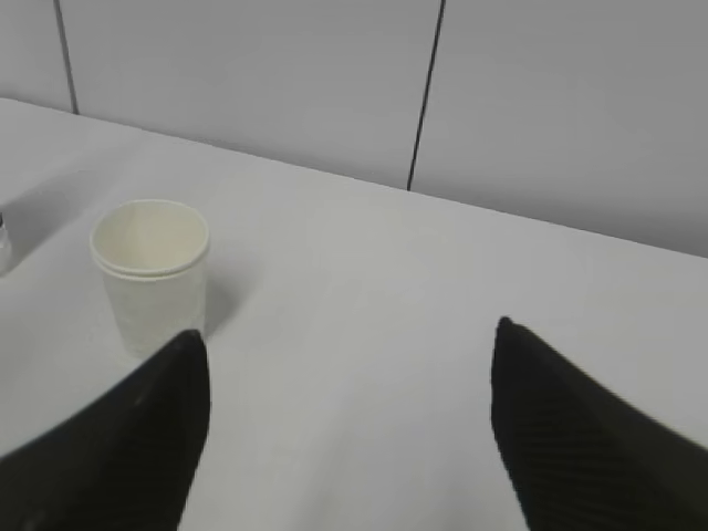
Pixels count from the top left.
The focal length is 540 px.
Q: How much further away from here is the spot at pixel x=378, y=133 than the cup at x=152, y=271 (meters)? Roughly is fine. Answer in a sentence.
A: From the camera, the spot at pixel x=378, y=133 is more distant than the cup at x=152, y=271 by 0.28m.
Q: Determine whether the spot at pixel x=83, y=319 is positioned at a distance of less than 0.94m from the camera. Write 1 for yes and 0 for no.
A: 1
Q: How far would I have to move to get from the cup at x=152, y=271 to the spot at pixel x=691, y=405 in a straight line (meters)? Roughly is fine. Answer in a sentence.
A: Taking depth into account, the cup at x=152, y=271 and the spot at pixel x=691, y=405 are 0.36m apart.
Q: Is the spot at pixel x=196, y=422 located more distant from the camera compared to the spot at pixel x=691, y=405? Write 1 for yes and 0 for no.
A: 0
